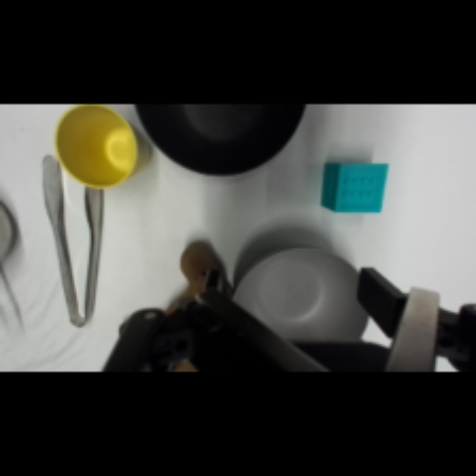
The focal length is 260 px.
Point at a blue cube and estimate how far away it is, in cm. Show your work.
Location: (347, 188)
Edges: (354, 164), (354, 211)
Span in pixels = 211 − 164 = 47 px
Actual span ≈ 5.2 cm
Distance = focal length × actual span ÷ span in pixels = 260 × 5.2 ÷ 47 = 28.8 cm
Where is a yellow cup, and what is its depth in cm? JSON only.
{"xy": [96, 145], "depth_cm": 30.7}
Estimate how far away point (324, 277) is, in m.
0.360
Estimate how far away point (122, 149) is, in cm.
32.1
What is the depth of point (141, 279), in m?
0.370
